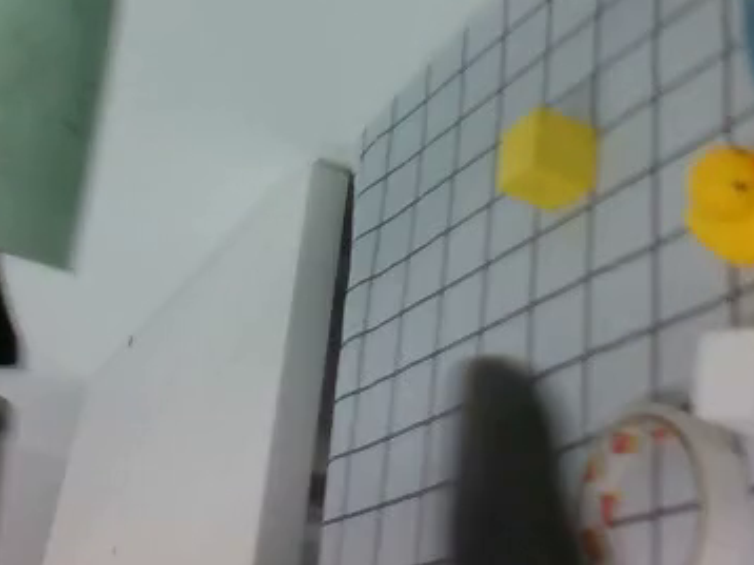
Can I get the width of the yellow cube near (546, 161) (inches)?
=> 1.9
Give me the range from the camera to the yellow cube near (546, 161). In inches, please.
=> 23.5
